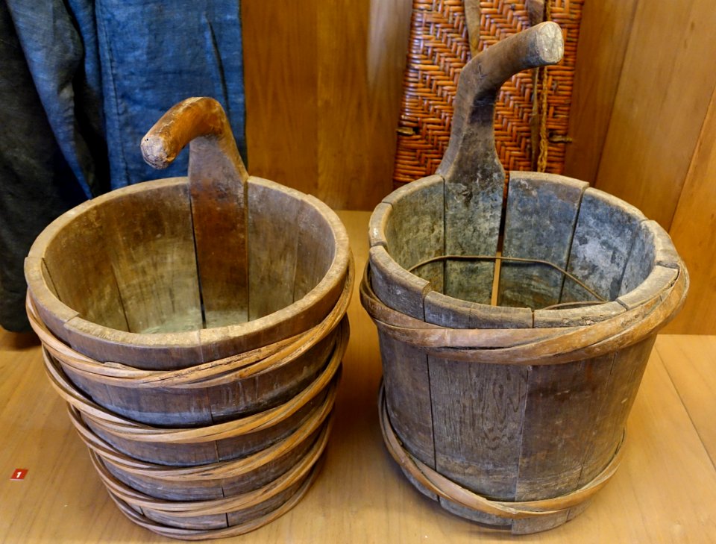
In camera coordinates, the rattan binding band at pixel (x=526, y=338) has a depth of 828 millimetres.
